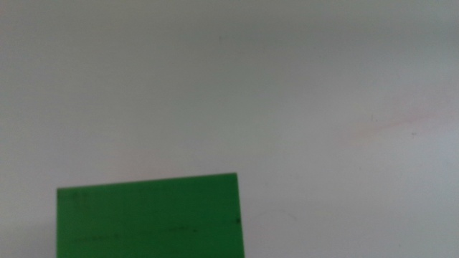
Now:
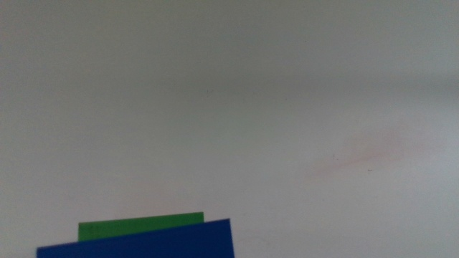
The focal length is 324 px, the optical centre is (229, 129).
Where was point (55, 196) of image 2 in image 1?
[23, 176]
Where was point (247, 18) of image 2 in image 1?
out of view
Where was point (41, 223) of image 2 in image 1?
[8, 210]
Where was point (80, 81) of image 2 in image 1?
[49, 35]
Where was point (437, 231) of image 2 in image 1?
out of view
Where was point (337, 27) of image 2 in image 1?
out of view
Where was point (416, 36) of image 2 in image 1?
out of view
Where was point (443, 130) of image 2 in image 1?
out of view
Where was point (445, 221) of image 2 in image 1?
out of view
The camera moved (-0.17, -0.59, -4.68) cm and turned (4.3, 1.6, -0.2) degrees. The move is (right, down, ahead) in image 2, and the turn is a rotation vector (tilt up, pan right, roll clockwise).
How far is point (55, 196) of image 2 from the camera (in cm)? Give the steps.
Match in image 1: (23, 176)
Lens distortion: small
Without the rotation = (23, 176) rotated by (-4.3, -1.6, 0.2) degrees = (7, 202)
Parallax in x = 7 - 55 = -48 px
Pixels from centre = 7 - 229 = -222 px
Depth = (focal length * move right - pixels from centre * move ahead) / parallax = (324 * (-0.17) - (-222) * (-4.68)) / (-48) = (-55.08 - 1038.96) / (-48) = -1094.04 / (-48) = 22.8 cm
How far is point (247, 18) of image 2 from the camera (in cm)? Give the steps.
Match in image 1: out of view, so can't triangulate
Depth: about 24.4 cm
